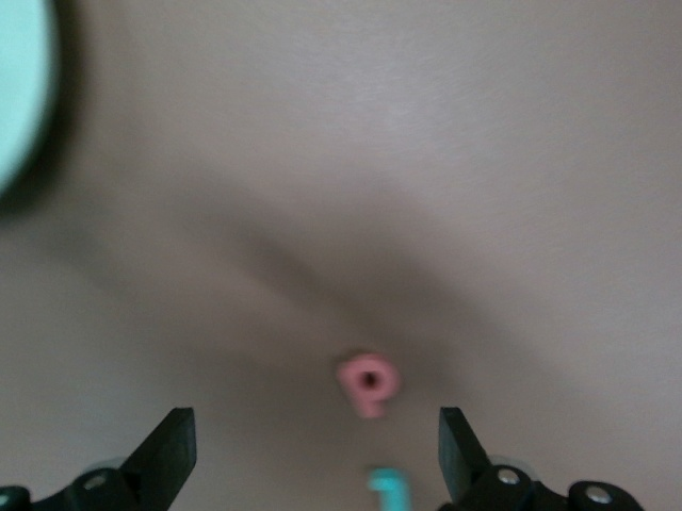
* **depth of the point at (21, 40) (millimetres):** 180
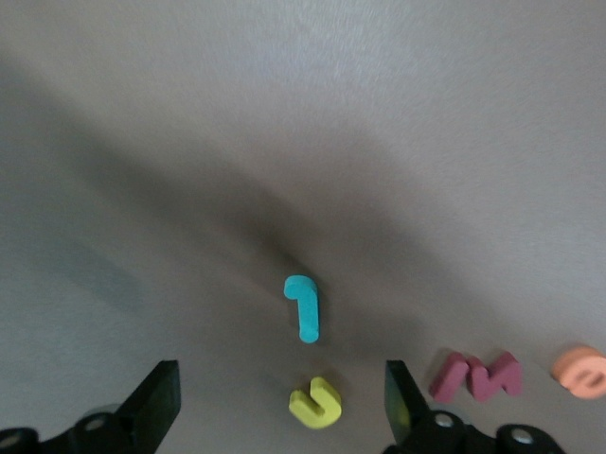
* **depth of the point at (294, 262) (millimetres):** 172
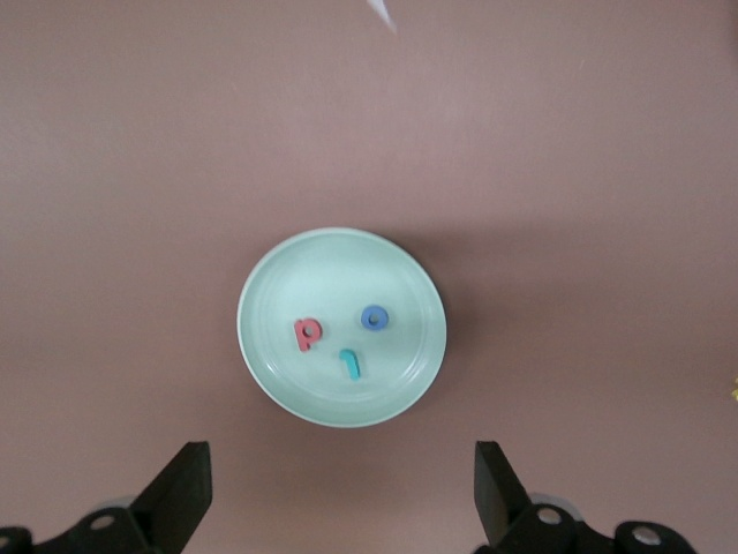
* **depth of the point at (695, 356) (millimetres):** 428
